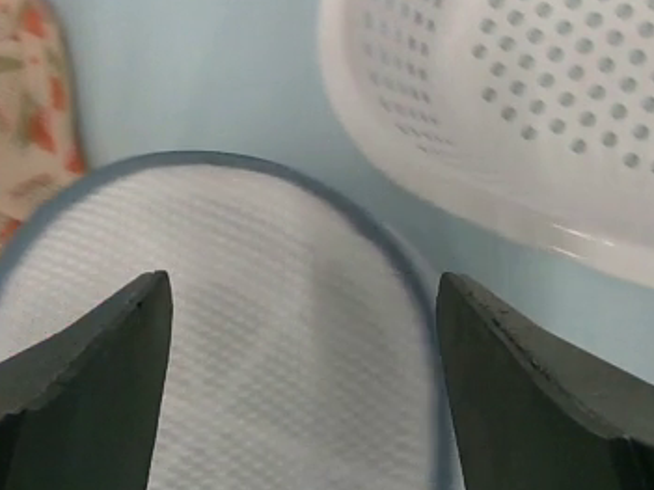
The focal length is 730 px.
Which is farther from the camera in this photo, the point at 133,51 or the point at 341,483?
the point at 133,51

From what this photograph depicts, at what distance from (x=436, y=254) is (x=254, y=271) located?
0.135 metres

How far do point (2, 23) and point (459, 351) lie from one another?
38.2 cm

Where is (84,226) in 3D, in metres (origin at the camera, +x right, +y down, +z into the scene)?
(-0.076, -0.006, 0.225)

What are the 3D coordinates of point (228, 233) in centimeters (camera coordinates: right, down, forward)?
(-2.9, -0.3, 21.2)

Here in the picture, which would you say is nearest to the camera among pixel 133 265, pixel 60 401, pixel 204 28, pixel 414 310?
pixel 60 401

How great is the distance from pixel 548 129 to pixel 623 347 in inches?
3.68

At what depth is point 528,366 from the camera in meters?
0.094

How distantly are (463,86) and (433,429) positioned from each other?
18.0 cm

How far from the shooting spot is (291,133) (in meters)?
0.359

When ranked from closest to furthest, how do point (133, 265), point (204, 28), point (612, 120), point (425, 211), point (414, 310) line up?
point (414, 310) < point (133, 265) < point (612, 120) < point (425, 211) < point (204, 28)

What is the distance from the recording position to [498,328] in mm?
109

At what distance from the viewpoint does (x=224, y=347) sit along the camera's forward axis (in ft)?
0.703

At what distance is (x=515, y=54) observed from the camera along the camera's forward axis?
315 millimetres

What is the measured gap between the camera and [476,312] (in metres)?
0.117

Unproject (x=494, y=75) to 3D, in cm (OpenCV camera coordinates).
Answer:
(7.4, -7.5, 31.8)

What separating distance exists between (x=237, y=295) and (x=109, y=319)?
99mm

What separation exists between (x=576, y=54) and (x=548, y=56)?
1.2 cm

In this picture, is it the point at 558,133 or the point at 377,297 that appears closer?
the point at 377,297

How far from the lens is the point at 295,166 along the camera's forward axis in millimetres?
357

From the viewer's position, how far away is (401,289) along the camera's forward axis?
195 millimetres

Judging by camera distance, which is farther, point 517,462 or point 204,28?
point 204,28

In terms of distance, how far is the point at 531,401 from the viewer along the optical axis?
8.8 cm
